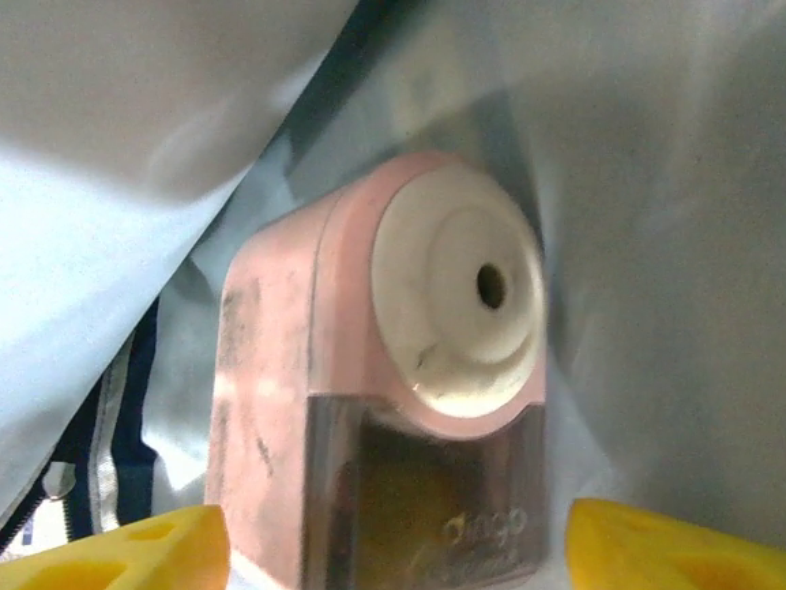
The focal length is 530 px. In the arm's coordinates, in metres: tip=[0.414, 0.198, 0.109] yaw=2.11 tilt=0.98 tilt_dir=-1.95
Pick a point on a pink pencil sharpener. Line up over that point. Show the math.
Pink pencil sharpener: pixel (403, 382)
Going straight down, the gripper lands at: (397, 528)
Gap right in the picture ≈ 0.012 m
Gap up in the picture ≈ 0.023 m
Picture right, in the arm's axes = (cos(yaw), sin(yaw)) = (cos(2.11), sin(2.11)) = (-0.513, 0.858)
Picture up, in the arm's axes = (-sin(yaw), cos(yaw)) = (-0.858, -0.513)
Move = gap right × picture right + gap up × picture up = 0.012 × (-0.513, 0.858) + 0.023 × (-0.858, -0.513) = (-0.026, -0.002) m
Goal = tip + move = (0.414, 0.198) + (-0.026, -0.002) = (0.388, 0.196) m
Length of the move = √((-0.026)² + (-0.002)²) = 0.026 m
Lined up before moving (within 0.02 m)? 0.026 ≥ 0.02, so no
